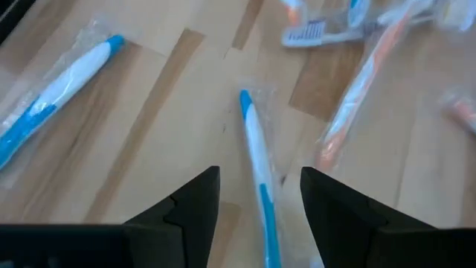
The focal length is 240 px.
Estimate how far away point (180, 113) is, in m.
0.154
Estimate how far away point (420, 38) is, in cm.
19.2
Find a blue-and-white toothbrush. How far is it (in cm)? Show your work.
Position in the image: (73, 78)
Opposite edges: (46, 87), (63, 105)
Span in the image = sqrt((63 - 46)**2 + (105 - 87)**2) = 25 px
Physical span ~ 1.4 cm
Distance = focal length * physical span / span in the image = 240 * 1.4 / 25 = 13.4 cm
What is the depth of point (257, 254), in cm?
13.9
